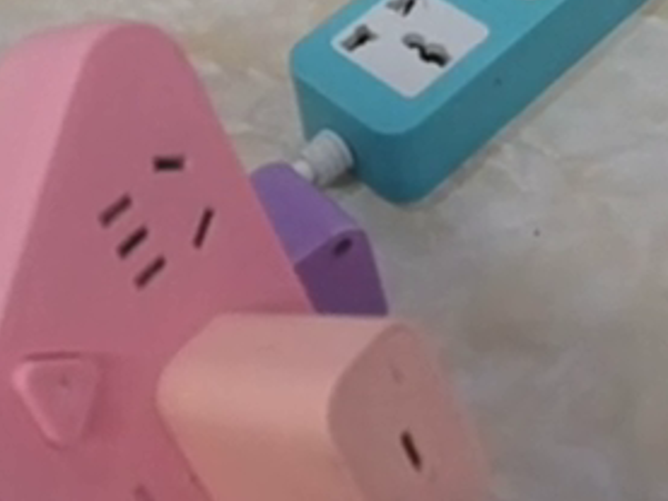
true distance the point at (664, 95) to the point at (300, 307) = 17 centimeters
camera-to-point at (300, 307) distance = 24 centimeters
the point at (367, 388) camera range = 19 centimeters
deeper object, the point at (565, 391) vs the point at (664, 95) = the point at (664, 95)
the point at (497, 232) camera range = 34 centimeters
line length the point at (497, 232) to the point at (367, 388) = 16 centimeters
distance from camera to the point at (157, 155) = 21 centimeters
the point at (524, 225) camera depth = 34 centimeters
